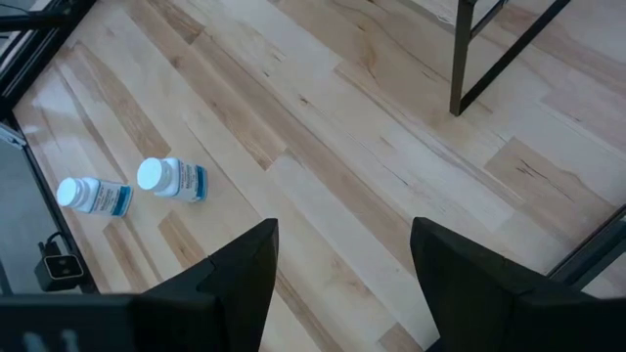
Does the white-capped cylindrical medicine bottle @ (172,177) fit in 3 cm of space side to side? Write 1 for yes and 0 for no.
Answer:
0
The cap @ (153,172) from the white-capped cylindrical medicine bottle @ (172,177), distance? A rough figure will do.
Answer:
About 2 cm apart.
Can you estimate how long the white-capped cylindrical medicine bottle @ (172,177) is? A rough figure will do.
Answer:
I'd put the white-capped cylindrical medicine bottle @ (172,177) at 9 cm.
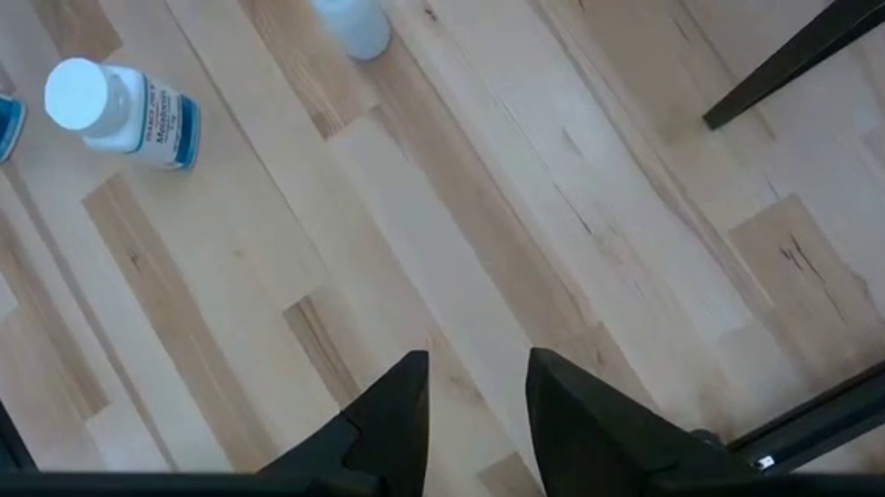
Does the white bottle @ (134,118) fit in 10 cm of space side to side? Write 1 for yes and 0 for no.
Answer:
1
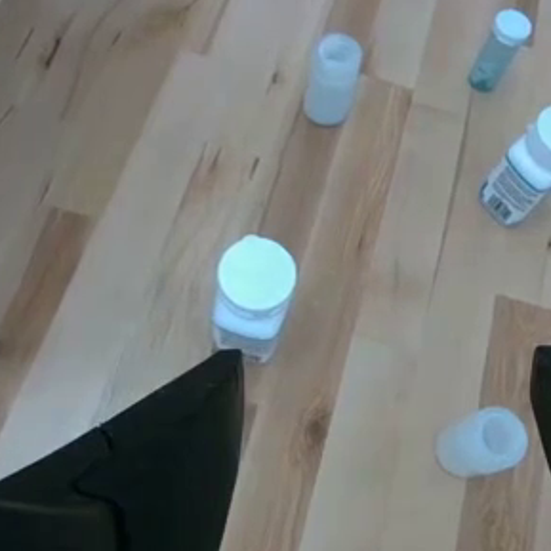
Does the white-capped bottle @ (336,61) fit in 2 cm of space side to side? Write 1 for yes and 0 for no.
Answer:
0
